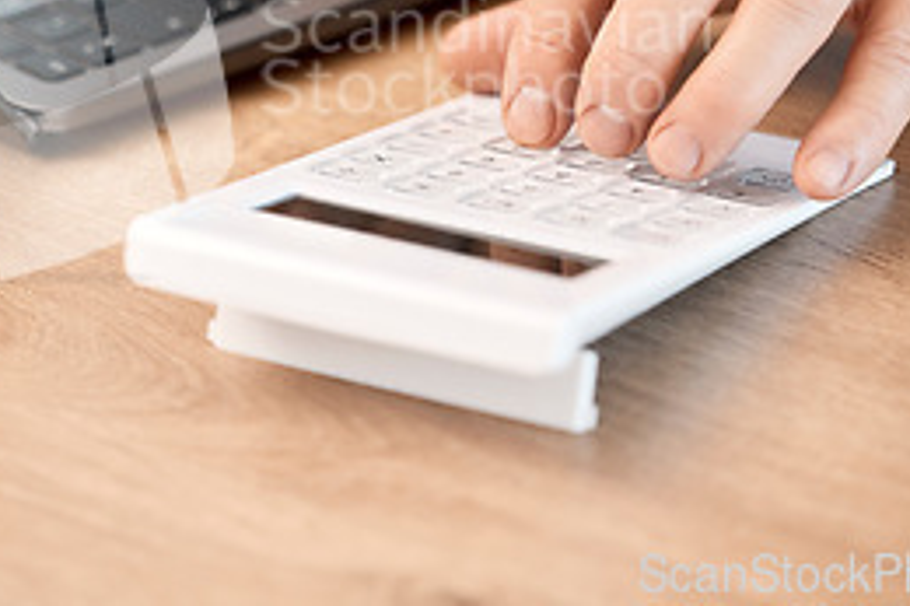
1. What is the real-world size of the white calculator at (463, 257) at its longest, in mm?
154 mm
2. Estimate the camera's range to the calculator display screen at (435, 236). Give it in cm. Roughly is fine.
63 cm
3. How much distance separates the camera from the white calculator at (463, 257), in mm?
615 mm
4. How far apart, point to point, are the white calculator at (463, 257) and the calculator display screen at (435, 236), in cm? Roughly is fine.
2 cm
